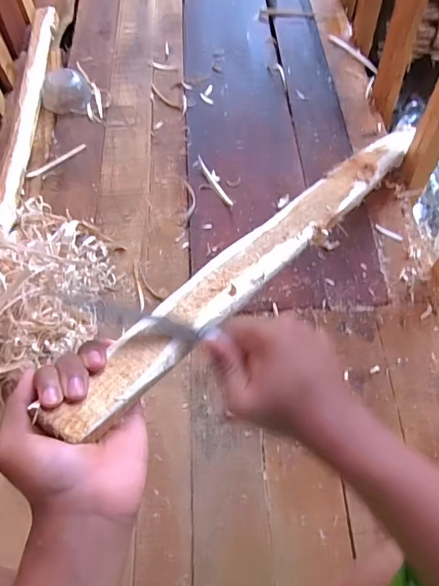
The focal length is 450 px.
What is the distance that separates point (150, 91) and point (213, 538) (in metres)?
0.76

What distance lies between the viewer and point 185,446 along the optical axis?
0.55 metres

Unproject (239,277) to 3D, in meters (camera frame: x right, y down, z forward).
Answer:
(0.019, -0.014, 0.409)

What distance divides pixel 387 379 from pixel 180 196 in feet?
1.37

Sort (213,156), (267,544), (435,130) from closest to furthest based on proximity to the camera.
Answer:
(267,544), (435,130), (213,156)

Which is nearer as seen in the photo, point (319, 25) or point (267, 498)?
point (267, 498)

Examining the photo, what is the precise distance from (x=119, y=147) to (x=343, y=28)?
55.9cm

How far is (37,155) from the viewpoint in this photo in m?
0.78

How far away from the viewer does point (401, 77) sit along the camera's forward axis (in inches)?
30.43

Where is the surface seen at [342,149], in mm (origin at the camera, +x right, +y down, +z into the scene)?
(210, -244, 762)

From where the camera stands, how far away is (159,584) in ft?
1.58

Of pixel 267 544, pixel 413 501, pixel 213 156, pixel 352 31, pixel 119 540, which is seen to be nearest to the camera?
pixel 119 540

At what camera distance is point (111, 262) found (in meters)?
0.66

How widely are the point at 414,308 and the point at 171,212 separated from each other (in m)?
0.39

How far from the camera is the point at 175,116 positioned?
824 millimetres

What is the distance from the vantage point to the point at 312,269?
25.69 inches

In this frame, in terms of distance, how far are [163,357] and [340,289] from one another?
0.38 m

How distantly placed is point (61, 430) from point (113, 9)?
1.04 metres

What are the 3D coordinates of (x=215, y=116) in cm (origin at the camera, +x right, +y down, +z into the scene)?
(-0.8, -32.3, 81.7)

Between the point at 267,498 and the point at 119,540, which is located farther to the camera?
the point at 267,498

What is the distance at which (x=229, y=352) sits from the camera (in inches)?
13.65

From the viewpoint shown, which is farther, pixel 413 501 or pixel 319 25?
pixel 319 25

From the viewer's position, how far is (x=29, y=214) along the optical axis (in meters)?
0.69
